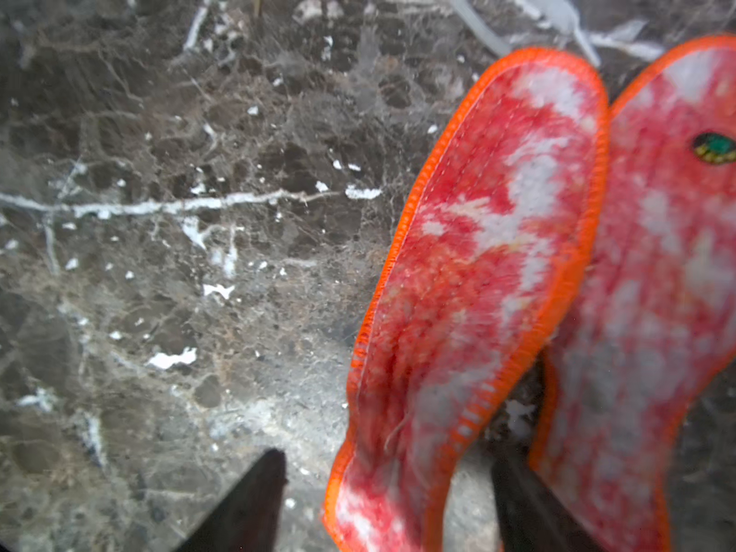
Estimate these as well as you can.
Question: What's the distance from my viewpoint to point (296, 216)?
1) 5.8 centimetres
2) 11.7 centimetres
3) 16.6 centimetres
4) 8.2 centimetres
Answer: 3

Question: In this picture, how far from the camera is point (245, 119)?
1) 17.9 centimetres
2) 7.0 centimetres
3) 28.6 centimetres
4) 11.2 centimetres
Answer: 1

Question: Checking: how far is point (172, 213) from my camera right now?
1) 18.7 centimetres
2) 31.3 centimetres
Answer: 1

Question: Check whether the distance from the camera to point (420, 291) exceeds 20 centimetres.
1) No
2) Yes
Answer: 1

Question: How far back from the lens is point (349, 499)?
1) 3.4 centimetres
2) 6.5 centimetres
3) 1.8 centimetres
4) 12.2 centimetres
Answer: 4

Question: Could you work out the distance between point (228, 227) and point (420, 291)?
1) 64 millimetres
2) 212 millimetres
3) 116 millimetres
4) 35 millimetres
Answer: 3

